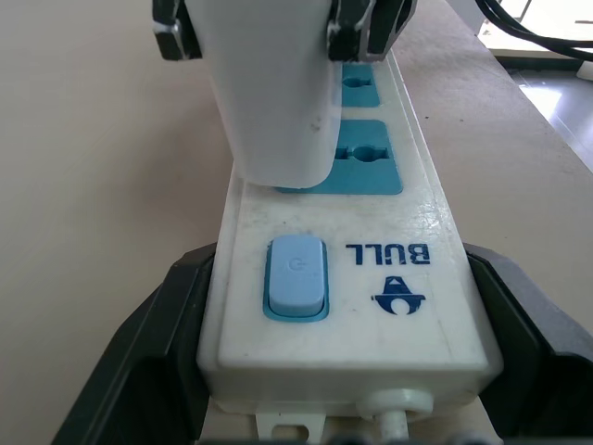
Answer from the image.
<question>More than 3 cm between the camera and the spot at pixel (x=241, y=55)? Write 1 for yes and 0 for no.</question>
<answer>1</answer>
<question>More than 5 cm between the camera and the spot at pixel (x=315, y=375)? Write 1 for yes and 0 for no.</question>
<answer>1</answer>
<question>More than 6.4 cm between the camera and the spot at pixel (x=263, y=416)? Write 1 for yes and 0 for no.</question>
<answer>1</answer>
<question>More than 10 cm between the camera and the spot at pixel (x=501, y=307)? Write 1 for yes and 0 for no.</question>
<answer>0</answer>
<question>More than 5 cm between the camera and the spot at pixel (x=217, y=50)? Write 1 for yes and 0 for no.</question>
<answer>1</answer>
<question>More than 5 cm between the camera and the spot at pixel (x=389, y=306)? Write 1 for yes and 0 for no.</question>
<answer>1</answer>
